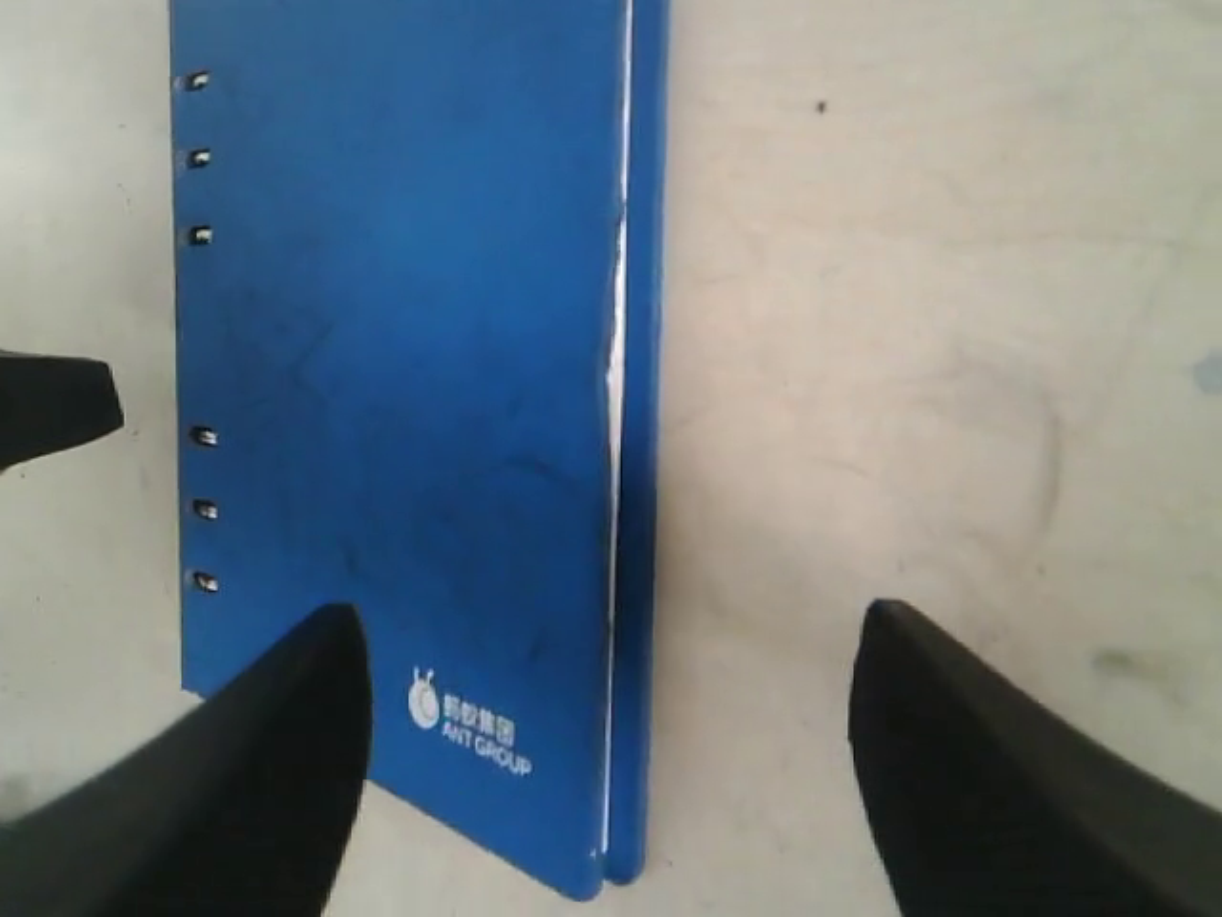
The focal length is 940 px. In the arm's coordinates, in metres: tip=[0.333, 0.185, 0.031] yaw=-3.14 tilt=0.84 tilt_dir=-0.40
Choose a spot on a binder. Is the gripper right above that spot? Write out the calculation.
Binder: at (411, 419)
Spot straight below the gripper: (771, 617)
Offset right in the image ≈ -0.078 m
Offset up in the image ≈ 0.026 m
Image right, in the arm's axes = (cos(yaw), sin(yaw)) = (cos(-3.14), sin(-3.14)) = (-1.000, -0.002)
Image up, in the arm's axes = (-sin(yaw), cos(yaw)) = (0.002, -1.000)
Move = offset right × image right + offset up × image up = -0.078 × (-1.000, -0.002) + 0.026 × (0.002, -1.000) = (0.078, -0.026) m
Goal = tip + move = (0.333, 0.185) + (0.078, -0.026) = (0.411, 0.159) m
Length of the move = √(0.078² + (-0.026)²) = 0.082 m
Lined up (within 0.02 m)? 0.082 ≥ 0.02, so no
